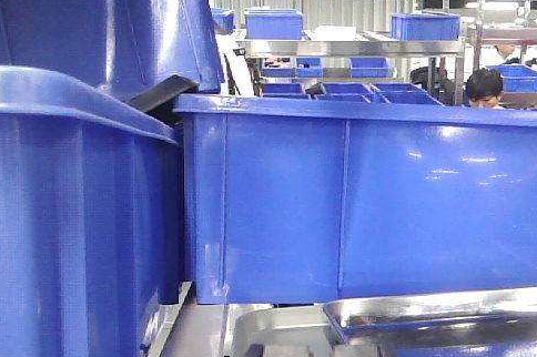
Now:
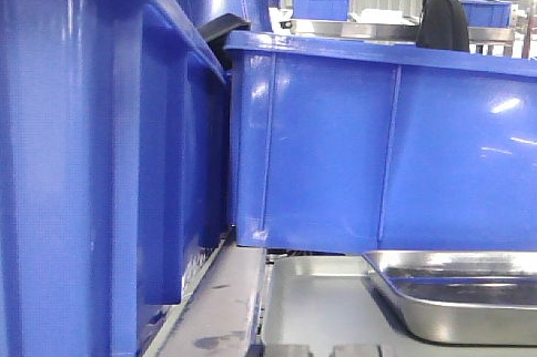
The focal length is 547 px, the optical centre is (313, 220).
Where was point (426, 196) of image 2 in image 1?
[382, 241]
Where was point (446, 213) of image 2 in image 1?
[403, 256]
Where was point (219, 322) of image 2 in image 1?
out of view
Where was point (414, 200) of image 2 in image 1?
[371, 245]
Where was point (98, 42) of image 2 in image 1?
[36, 168]
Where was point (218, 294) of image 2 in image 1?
out of view
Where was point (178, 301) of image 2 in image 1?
out of view
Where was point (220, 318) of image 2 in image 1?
out of view
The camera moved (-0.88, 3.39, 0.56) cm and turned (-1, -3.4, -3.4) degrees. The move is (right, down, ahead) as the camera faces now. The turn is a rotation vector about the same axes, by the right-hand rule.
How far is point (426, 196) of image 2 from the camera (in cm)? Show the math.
Same point in image 1: (382, 241)
Lens distortion: small
Corrected for the turn = (382, 241) rotated by (1, 3.4, 3.4) degrees = (414, 237)
Disparity in y = 237 - 196 = 41 px
Pixels from centre = 237 - 220 = 17 px
Depth = (focal length × move down - pixels from centre × move ahead) / disparity = (547 × 3.39 - 17 × 0.56) / 41 = (1854.33 - 9.52) / 41 = 1844.81 / 41 = 45.0 cm
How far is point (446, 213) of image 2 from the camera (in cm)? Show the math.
Same point in image 1: (403, 256)
Lens distortion: small
Corrected for the turn = (403, 256) rotated by (1, 3.4, 3.4) degrees = (435, 253)
Disparity in y = 253 - 213 = 40 px
Pixels from centre = 253 - 220 = 33 px
Depth = (focal length × move down - pixels from centre × move ahead) / disparity = (547 × 3.39 - 33 × 0.56) / 40 = (1854.33 - 18.48) / 40 = 1835.85 / 40 = 45.9 cm
